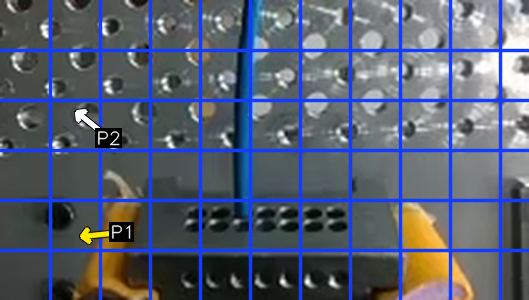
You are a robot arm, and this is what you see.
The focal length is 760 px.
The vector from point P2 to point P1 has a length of 44 millimeters.
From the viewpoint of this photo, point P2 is 263 millimeters away.
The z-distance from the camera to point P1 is 270 millimeters.
